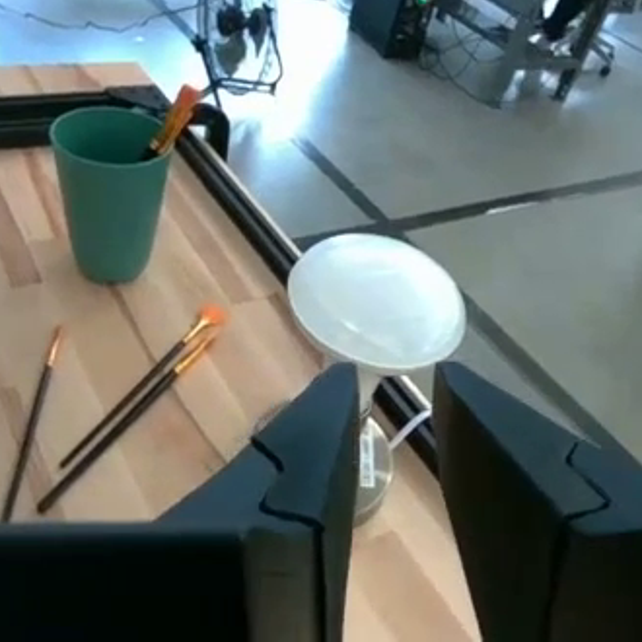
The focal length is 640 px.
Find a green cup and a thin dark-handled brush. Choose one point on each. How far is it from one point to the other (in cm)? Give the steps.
Green cup: at (111, 183), depth ≈ 45.2 cm
Thin dark-handled brush: at (55, 343), depth ≈ 45.9 cm
Difference across the image ≈ 12.3 cm
Depth difference = 45.9 − 45.2 = 0.7 cm
Distance = √(difference across the image² + depth difference²) = √(12.3² + 0.7²) = 12.3 cm
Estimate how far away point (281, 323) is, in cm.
53.3
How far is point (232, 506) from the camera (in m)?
0.061
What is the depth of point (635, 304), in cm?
224.5
